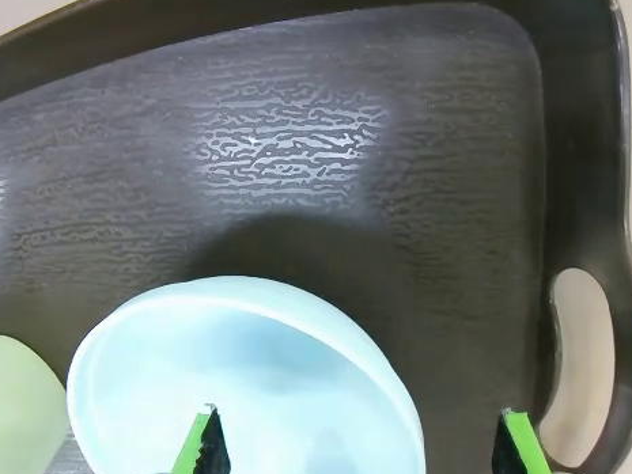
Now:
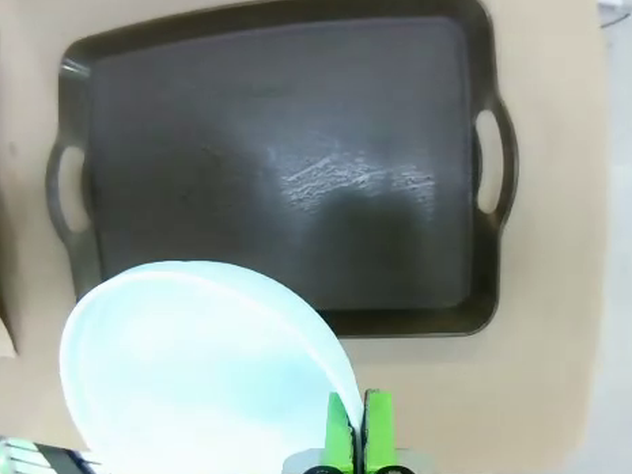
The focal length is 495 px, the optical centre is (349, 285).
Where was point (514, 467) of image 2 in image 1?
out of view
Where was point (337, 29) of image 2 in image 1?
[191, 57]
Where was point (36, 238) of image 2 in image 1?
out of view
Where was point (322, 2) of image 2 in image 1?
[127, 2]
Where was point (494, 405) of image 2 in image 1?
out of view
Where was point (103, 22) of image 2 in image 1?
out of view
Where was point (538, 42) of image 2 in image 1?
out of view
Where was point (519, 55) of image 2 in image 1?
out of view
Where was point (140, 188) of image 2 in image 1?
out of view
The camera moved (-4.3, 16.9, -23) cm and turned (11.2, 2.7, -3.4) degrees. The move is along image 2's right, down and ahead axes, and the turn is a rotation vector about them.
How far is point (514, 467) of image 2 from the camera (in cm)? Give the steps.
Match in image 1: out of view, so can't triangulate
Estimated depth: about 47.0 cm
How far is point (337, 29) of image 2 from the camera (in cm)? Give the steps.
Match in image 1: (191, 57)
Lens distortion: too large to triangulate
Estimated depth: about 37.8 cm
